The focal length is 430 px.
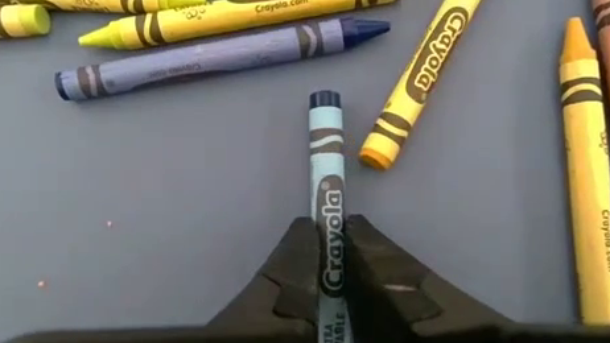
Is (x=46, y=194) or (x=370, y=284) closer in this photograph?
(x=370, y=284)

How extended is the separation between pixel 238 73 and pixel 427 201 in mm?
61

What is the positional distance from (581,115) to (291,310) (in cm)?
9.0

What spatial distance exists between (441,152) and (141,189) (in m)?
0.079

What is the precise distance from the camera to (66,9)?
0.395 feet

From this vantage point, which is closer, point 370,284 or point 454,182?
point 370,284

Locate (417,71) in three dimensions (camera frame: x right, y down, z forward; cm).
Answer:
(2.9, -2.5, 11.0)

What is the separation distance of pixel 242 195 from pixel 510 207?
0.068 m

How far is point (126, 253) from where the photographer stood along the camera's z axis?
0.362 ft

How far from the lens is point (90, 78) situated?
0.368ft

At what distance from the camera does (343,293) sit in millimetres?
101

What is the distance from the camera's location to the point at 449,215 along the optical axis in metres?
0.110

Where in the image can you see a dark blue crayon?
[213,56]

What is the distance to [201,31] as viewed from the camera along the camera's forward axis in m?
0.115

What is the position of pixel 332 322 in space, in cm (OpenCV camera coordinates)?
(0.6, 3.5, 10.1)

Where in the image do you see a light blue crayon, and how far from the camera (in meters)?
(326, 187), 0.106 meters

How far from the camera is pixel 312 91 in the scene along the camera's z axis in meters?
0.117

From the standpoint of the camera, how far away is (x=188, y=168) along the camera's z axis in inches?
4.48
